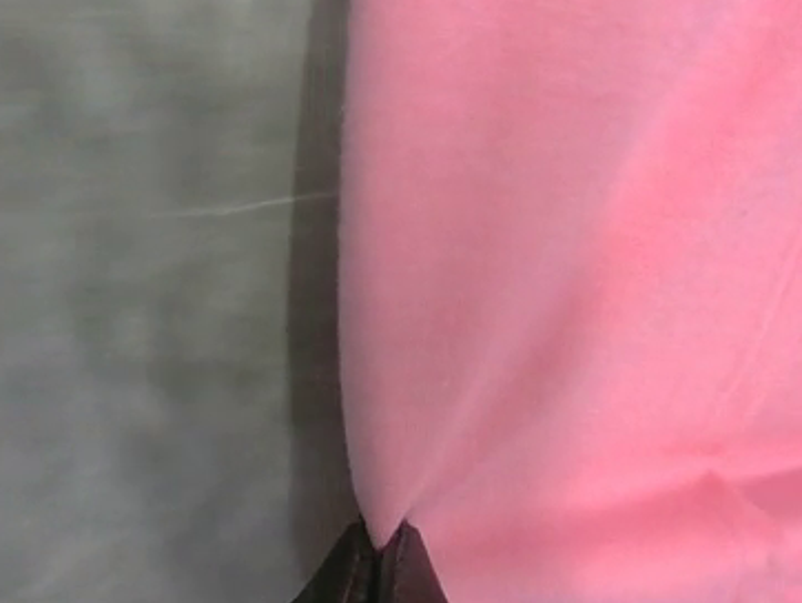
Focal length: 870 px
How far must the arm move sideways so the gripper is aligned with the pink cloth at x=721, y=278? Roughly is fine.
6 cm right
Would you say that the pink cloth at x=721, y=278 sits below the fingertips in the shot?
no
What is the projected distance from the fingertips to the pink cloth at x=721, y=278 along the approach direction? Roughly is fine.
4 cm
